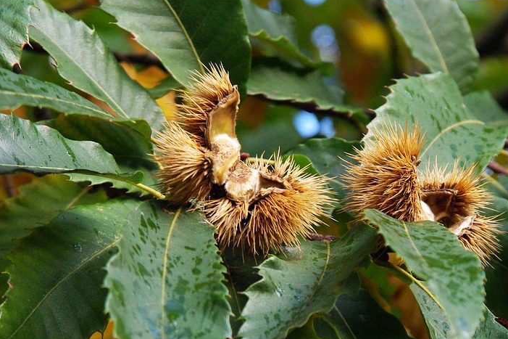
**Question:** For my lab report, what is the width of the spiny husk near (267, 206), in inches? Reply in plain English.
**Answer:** Best guess: 2.2 inches.

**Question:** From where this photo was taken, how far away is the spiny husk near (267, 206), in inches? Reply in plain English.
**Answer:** That's 22.4 inches.

